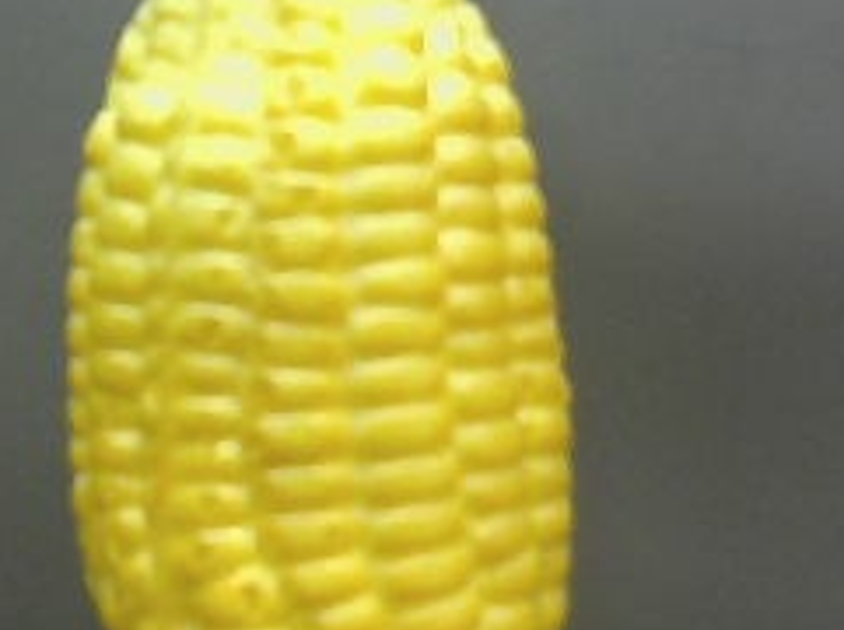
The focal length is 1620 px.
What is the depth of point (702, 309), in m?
0.180
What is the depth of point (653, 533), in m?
0.184
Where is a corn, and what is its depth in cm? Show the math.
Position in the image: (313, 316)
Edge pixels: (71, 334), (558, 334)
Span in pixels = 558 - 71 = 487 px
True span ≈ 4.0 cm
Depth = focal length * true span / span in pixels = 1620 * 4.0 / 487 = 13.3 cm
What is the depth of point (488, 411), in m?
0.127
